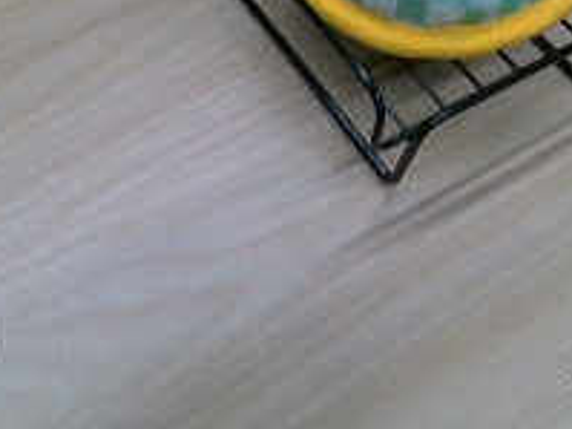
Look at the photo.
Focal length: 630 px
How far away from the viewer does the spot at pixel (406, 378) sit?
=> approximately 8.7 inches
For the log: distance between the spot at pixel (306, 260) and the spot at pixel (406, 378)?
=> approximately 2.1 inches
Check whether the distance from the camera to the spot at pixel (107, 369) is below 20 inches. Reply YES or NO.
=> YES
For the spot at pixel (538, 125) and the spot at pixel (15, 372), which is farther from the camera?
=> the spot at pixel (538, 125)
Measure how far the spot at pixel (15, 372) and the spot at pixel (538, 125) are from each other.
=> approximately 9.0 inches
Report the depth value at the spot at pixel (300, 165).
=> approximately 9.9 inches
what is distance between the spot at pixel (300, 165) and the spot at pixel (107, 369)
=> approximately 4.2 inches
